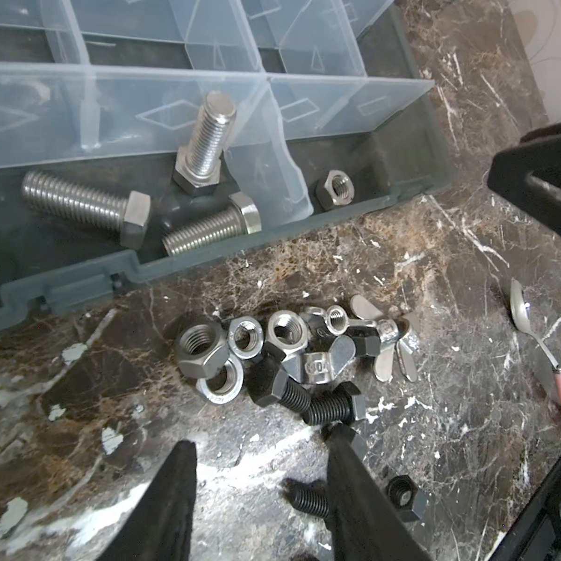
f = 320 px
Q1. To put a marker next to the black nut seen at (406, 496) on the side nearest the loose nuts seen at (253, 340), should it go on the left or right of the black nut seen at (406, 496) in the photo?
A1. Left.

Q2. If the black nut seen at (406, 496) were exchanged with the upright screw seen at (206, 140), would the black nut seen at (406, 496) have to travel leftward in the camera's view?
A2. Yes.

Q3. In a top-to-bottom list of what's in the photo, would the stray black screw seen at (309, 499) be placed after the loose nuts seen at (253, 340)?
A3. Yes.

Q4. Asked to hand over the right-hand one of the two as seen in the picture, which would you give, the upright screw seen at (206, 140) or the stray black screw seen at (309, 499)?
A4. The stray black screw.

Q5. Which has less clearance from the photo's bottom edge, the loose nuts seen at (253, 340) or the upright screw seen at (206, 140)?
A5. The loose nuts.

